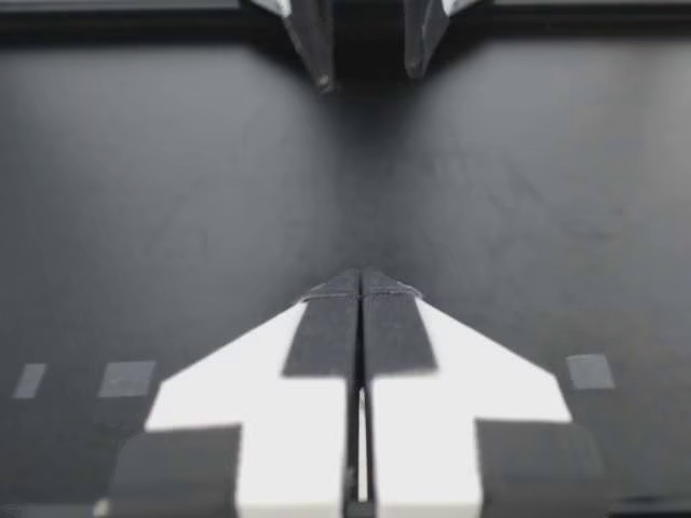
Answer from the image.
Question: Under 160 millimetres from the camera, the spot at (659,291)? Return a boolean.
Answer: false

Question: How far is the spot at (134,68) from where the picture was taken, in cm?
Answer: I'd estimate 50.5 centimetres.

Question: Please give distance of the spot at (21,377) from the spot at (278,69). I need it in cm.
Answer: About 27.8 centimetres apart.

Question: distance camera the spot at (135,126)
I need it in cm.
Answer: Its depth is about 45.7 centimetres.

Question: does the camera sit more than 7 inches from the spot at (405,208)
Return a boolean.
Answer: true

